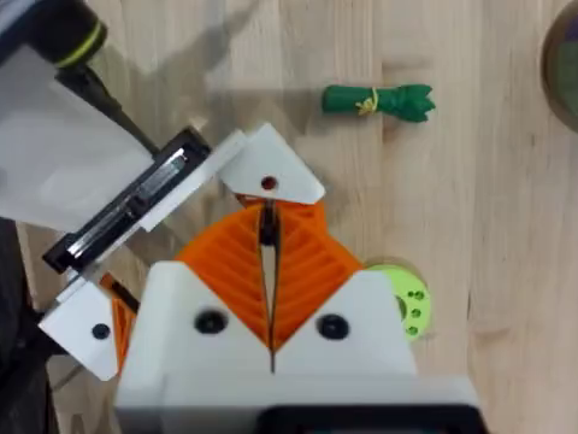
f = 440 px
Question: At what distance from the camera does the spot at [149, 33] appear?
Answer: About 0.381 meters

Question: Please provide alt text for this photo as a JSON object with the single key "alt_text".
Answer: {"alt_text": "Orange and white gripper above a wooden surface with a green bundled object and a lime-green disc"}

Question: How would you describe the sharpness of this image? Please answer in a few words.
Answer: Somewhat soft and blurry

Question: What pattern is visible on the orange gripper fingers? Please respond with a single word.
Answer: Ridges

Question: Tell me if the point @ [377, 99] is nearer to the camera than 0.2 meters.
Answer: No

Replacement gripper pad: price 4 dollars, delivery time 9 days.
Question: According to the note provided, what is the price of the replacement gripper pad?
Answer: The replacement gripper pad is priced at 4 dollars.

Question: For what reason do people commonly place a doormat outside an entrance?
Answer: People commonly place a doormat outside an entrance so that visitors can wipe dirt and moisture from their shoes.

